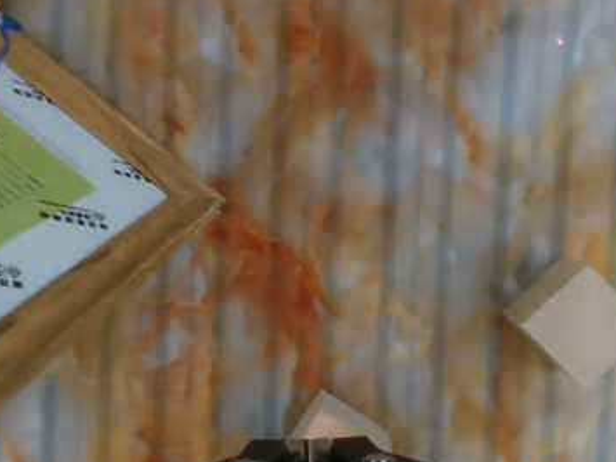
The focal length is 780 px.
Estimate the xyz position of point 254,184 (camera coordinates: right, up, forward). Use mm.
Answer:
(-38, 33, 556)

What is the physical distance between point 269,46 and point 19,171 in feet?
0.633

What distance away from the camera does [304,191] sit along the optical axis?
0.554 meters

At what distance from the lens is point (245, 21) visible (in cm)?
55.2

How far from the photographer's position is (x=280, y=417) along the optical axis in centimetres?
56.0

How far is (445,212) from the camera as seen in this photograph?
551 mm

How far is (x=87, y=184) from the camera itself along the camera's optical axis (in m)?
0.486

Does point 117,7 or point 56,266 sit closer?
point 56,266

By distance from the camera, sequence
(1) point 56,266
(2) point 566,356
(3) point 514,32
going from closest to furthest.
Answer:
(1) point 56,266, (2) point 566,356, (3) point 514,32

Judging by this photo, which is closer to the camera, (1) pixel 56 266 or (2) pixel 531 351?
(1) pixel 56 266

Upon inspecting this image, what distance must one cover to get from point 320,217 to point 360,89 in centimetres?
9.4

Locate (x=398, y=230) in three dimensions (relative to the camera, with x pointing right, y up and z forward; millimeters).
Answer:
(64, 1, 553)

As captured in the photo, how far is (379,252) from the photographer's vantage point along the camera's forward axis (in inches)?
21.79

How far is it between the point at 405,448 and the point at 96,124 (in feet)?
1.025

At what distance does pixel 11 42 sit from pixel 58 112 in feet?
0.202

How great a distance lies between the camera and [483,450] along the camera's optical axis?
1.821 ft

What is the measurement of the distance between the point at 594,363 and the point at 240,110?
0.290 meters

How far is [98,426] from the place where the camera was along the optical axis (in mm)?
566

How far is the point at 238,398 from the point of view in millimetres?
561

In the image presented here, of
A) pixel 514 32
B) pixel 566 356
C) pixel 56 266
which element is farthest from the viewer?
pixel 514 32

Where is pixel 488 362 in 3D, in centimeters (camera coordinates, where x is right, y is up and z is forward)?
(12.8, -9.3, 55.3)

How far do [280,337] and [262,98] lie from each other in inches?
6.69

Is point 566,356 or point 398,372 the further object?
point 398,372
